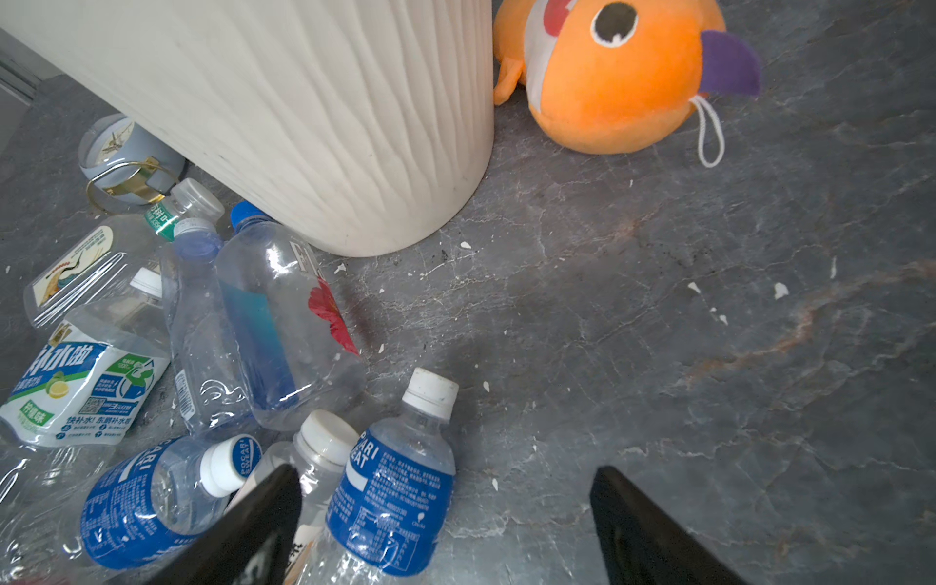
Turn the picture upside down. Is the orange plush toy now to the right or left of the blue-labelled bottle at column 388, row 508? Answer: Left
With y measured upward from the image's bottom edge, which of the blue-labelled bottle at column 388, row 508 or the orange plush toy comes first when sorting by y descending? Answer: The orange plush toy
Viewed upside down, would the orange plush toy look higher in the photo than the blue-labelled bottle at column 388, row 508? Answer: No
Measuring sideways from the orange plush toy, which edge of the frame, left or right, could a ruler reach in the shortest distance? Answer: Right
